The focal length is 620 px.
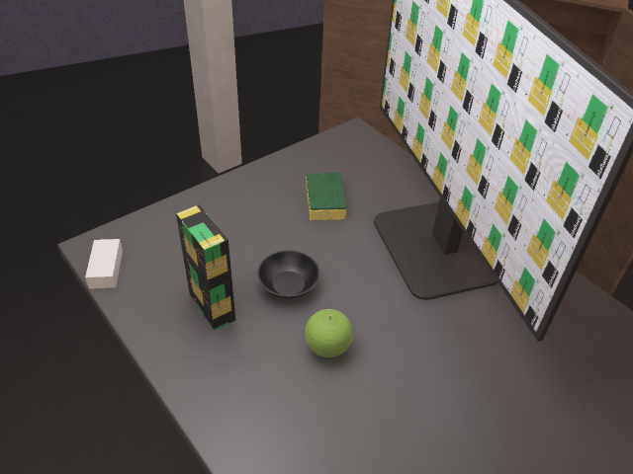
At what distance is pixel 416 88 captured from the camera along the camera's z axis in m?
1.073

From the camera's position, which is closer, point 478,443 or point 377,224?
point 478,443

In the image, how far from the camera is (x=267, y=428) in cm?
87.1

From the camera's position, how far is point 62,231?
221.7 centimetres

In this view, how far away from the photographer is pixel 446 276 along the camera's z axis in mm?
1075

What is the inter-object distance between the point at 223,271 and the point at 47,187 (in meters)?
1.742

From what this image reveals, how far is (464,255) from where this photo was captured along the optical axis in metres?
1.113

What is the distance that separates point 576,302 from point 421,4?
0.558m

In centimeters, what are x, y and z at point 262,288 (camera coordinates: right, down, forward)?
(-9.1, 8.8, 105.4)

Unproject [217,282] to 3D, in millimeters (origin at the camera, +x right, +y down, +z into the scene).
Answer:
(-147, 68, 919)

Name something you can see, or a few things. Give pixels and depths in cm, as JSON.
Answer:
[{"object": "sponge", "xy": [325, 197], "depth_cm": 117.9}, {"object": "monitor", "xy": [499, 150], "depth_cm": 85.5}, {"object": "box", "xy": [104, 264], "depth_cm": 104.2}, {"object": "bowl", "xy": [288, 274], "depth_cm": 107.5}]

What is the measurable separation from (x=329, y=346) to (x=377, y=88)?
1.388m

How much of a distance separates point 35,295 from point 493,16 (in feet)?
5.622

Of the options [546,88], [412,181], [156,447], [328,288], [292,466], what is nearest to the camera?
[546,88]

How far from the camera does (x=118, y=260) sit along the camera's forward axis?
1.068 metres

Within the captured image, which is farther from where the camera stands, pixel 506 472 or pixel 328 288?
pixel 328 288

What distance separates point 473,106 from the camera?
2.959 feet

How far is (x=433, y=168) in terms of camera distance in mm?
1067
